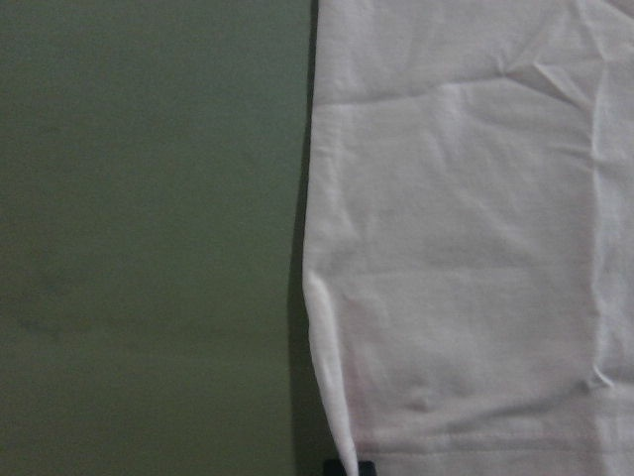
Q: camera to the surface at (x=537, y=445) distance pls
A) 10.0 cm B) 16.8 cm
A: B) 16.8 cm
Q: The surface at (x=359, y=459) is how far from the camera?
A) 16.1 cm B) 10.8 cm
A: A) 16.1 cm
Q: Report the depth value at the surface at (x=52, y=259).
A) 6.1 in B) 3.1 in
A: A) 6.1 in
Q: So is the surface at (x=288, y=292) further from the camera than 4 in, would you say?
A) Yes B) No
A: A) Yes
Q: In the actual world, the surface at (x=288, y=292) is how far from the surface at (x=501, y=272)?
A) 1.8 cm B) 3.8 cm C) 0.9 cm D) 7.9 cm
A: D) 7.9 cm
